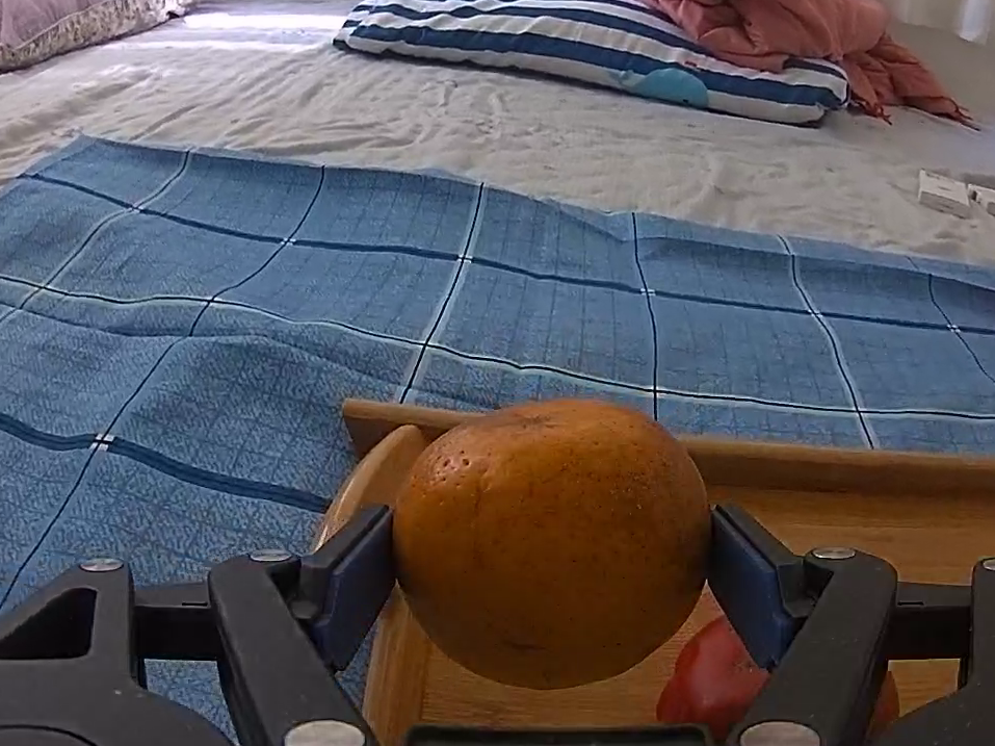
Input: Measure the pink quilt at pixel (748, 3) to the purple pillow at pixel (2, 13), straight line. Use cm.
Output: 106.1 centimetres
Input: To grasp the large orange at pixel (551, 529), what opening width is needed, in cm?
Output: 5.6 centimetres
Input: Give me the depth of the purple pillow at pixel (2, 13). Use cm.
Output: 82.8 centimetres
